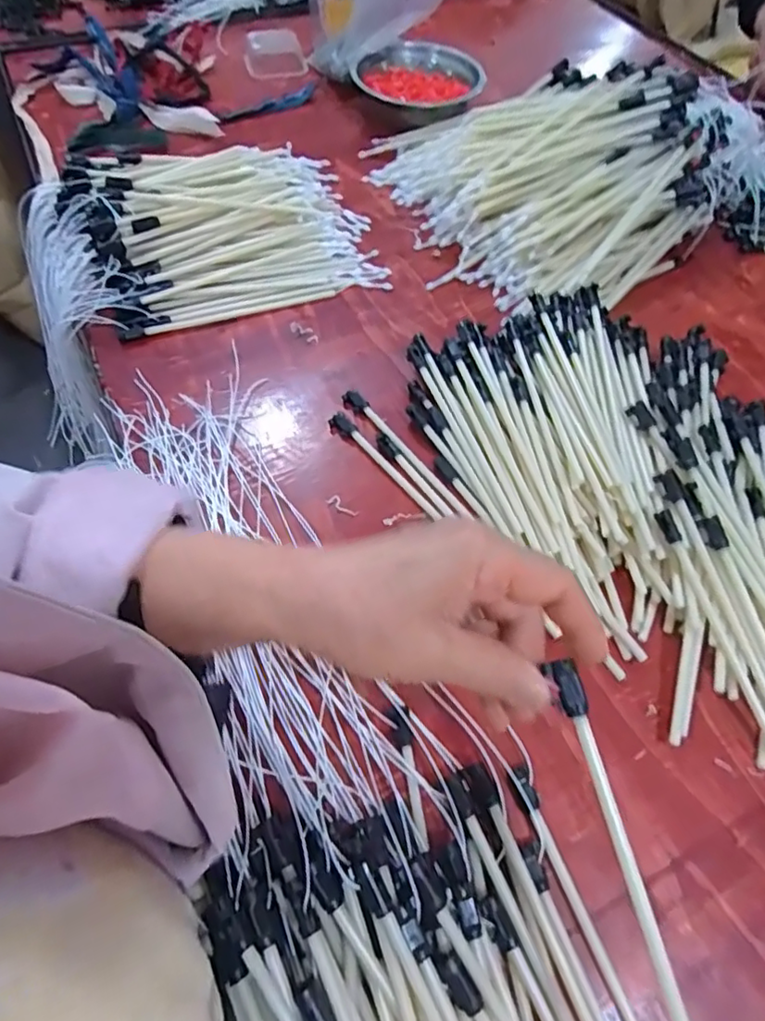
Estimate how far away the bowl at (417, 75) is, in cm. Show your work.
Opposite edges: (350, 71), (486, 81)
True size ≈ 17.4 cm
Size in pixels = √((486 - 350)² + (81 - 71)²) = 136 px
Focal length ≈ 580 px
Distance = focal length · true size / size in pixels = 580 · 17.4 / 136 = 74.2 cm
